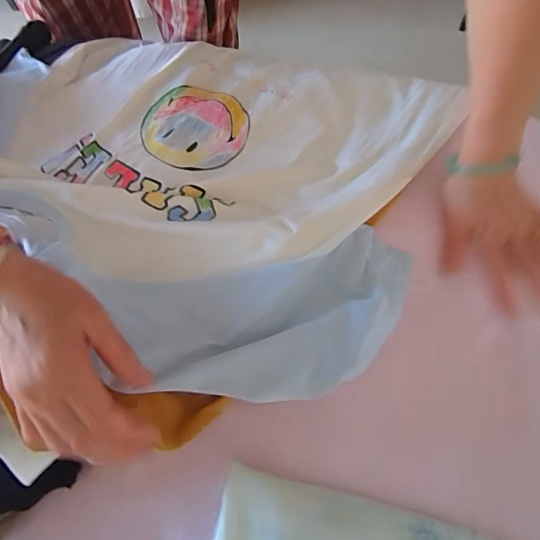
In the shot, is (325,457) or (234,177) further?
(234,177)

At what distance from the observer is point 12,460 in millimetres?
284

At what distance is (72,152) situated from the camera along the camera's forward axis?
417 millimetres

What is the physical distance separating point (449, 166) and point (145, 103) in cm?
36.5

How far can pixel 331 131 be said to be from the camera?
45.2cm

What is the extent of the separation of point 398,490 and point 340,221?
0.773 feet

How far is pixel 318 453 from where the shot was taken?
33.6 centimetres

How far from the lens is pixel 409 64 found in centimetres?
135.0

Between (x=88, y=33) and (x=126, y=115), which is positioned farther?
(x=88, y=33)

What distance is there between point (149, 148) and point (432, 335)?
1.215ft

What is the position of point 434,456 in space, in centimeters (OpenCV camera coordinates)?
(13.9, 15.7, 34.3)

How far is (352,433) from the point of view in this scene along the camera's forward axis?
0.344 m

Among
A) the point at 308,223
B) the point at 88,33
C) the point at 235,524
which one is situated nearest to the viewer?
the point at 235,524

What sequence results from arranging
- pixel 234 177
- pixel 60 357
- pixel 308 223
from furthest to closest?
pixel 234 177
pixel 308 223
pixel 60 357

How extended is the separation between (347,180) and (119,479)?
36.3cm

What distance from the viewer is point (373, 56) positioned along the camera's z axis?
1375 millimetres

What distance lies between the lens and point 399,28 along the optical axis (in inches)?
52.75

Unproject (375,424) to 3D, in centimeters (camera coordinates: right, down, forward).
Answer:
(9.2, 13.5, 35.0)

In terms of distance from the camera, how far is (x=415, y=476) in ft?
1.096

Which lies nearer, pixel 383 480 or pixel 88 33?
pixel 383 480

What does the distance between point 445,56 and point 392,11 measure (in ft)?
0.875

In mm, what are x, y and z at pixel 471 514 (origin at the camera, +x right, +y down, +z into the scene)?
(157, 190, 321)

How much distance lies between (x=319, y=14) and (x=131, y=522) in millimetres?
1600
